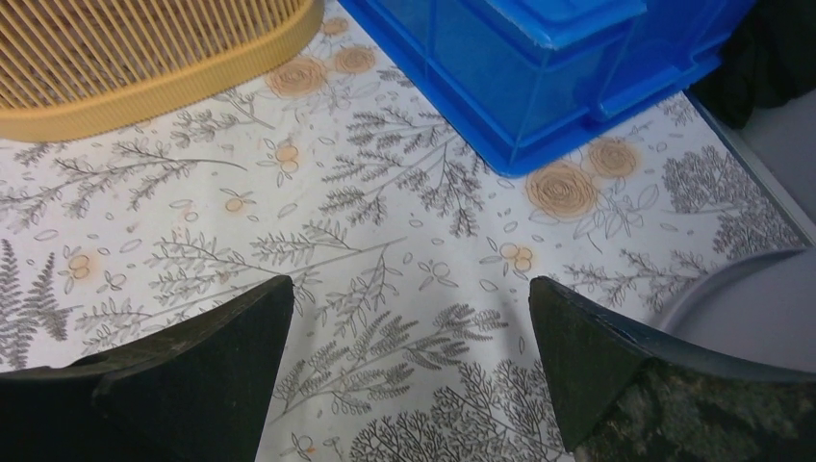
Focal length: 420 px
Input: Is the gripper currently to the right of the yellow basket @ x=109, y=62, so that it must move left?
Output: Yes.
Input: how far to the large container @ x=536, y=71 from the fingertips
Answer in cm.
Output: 10.9 centimetres.
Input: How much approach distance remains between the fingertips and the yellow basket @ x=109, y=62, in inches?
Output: 5.5 inches.
